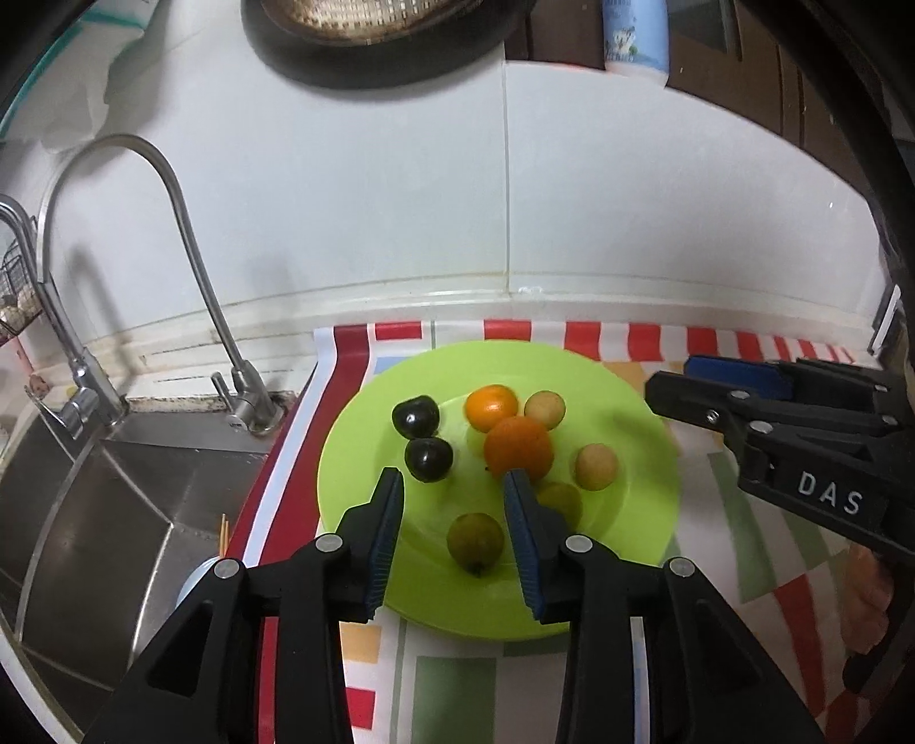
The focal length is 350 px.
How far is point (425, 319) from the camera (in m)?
0.30
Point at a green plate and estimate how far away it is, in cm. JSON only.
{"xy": [633, 515], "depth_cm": 16.6}
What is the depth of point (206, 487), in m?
0.23
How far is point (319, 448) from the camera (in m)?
0.24
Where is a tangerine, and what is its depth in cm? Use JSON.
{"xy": [519, 440], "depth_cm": 18.2}
